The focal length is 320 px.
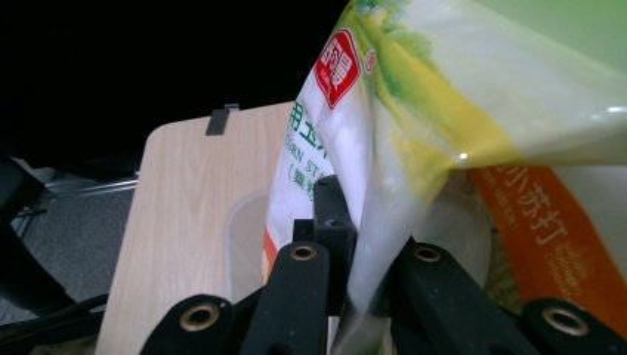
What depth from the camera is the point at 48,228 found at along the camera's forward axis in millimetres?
1092

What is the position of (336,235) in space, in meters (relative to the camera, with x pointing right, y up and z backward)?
(0.006, -0.014, -0.078)

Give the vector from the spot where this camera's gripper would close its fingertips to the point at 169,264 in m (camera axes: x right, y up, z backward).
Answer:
(-0.136, -0.070, -0.170)

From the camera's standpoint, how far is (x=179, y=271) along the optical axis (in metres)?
0.28

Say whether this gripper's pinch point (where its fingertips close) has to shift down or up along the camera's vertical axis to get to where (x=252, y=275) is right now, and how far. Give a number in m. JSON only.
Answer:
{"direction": "down", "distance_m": 0.055}

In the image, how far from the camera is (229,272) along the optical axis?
0.574ft

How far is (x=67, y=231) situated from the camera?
3.537 ft

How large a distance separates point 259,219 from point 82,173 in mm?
1225

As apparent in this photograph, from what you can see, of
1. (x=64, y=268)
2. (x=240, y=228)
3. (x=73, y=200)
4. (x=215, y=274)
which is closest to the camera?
(x=240, y=228)

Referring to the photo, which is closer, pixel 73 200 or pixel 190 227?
pixel 190 227

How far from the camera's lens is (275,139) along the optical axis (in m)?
0.37

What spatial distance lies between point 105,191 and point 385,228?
4.430 feet

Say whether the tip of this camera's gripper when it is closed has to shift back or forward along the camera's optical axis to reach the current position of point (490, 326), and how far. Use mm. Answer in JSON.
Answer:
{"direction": "back", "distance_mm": 62}

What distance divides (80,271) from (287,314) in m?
1.20

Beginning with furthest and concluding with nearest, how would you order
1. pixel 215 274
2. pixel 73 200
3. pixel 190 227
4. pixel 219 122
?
pixel 73 200 → pixel 219 122 → pixel 190 227 → pixel 215 274

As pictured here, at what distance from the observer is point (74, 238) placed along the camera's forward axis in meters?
1.06

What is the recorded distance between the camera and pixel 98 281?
96.0cm

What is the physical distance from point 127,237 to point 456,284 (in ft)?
1.04

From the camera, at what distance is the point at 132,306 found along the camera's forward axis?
0.859 ft

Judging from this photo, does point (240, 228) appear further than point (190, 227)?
No

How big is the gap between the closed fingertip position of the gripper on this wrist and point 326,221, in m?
0.03

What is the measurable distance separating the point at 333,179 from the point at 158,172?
306 mm

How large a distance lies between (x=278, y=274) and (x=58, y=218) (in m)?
1.38

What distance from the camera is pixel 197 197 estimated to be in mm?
326

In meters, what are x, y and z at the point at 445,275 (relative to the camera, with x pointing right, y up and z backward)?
(0.026, -0.020, -0.064)

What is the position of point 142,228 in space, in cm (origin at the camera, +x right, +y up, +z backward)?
(-16.4, -4.9, -30.8)
